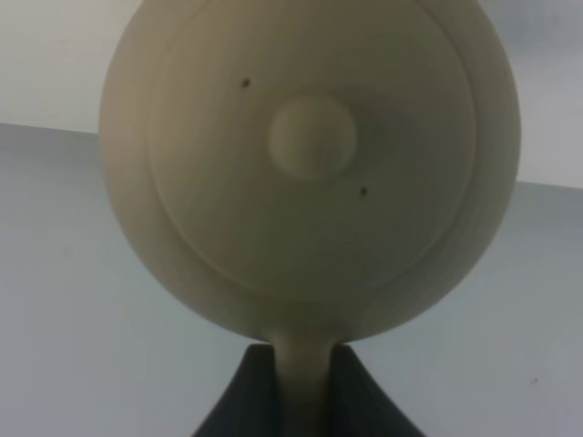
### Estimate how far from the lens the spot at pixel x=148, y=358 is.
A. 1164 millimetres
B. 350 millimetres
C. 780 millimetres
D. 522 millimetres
B

